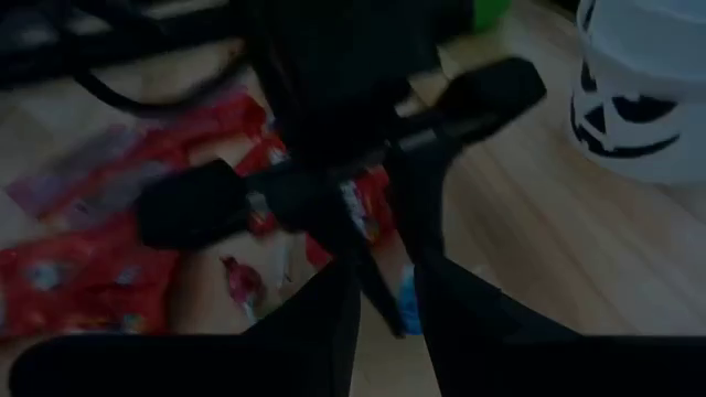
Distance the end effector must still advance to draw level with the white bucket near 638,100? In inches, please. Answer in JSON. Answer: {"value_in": 5.3}
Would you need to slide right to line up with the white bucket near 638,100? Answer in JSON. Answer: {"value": true}
